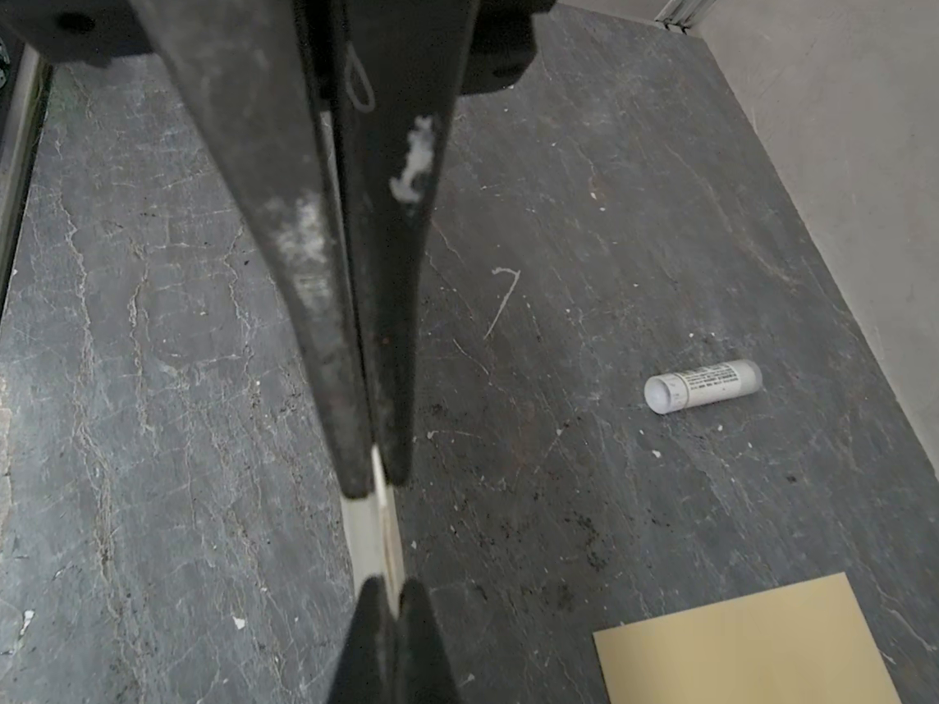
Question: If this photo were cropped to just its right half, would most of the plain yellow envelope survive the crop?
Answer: yes

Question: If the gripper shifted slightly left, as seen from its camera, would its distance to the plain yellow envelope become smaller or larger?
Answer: larger

